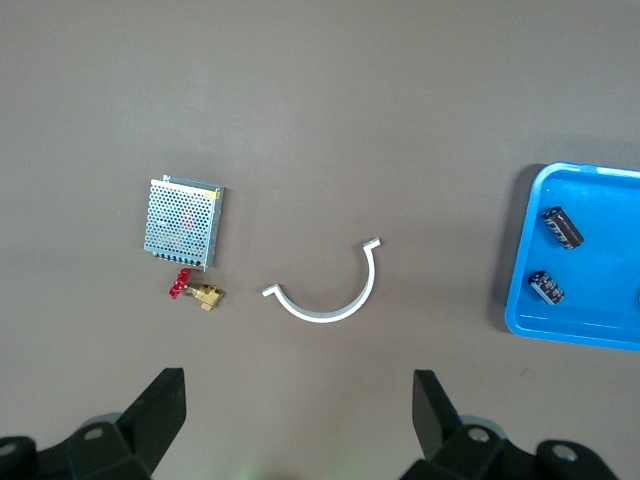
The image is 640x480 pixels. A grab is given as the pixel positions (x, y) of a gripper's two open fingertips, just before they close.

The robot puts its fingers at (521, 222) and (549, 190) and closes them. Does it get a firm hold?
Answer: No

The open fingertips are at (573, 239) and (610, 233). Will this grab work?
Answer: No

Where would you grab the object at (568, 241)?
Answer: [[543, 237], [571, 217]]

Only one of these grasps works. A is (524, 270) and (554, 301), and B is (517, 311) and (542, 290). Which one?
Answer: A

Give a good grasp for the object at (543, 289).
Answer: [[528, 295], [554, 274]]

